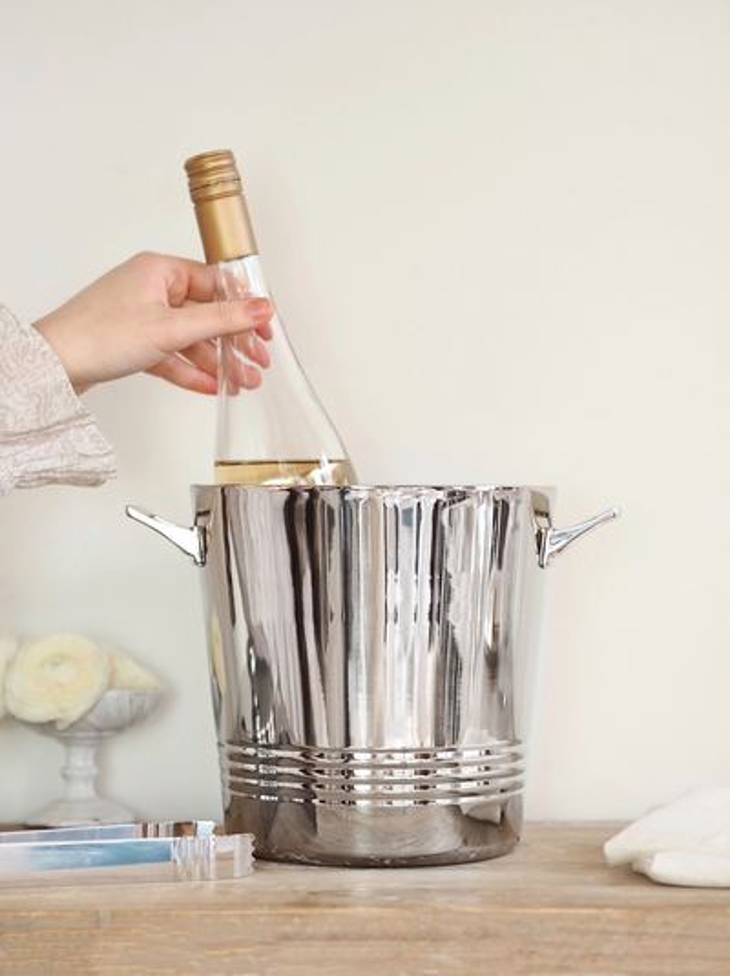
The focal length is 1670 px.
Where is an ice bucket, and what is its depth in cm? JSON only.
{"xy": [373, 664], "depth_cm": 86.4}
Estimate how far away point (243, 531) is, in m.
0.88
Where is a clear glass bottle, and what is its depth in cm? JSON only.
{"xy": [247, 384], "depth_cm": 101.2}
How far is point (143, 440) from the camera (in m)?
1.07
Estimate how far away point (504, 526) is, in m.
0.88
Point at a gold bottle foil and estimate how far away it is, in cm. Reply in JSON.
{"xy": [219, 207], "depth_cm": 93.1}
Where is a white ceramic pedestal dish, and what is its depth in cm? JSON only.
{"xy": [84, 757], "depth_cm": 102.8}
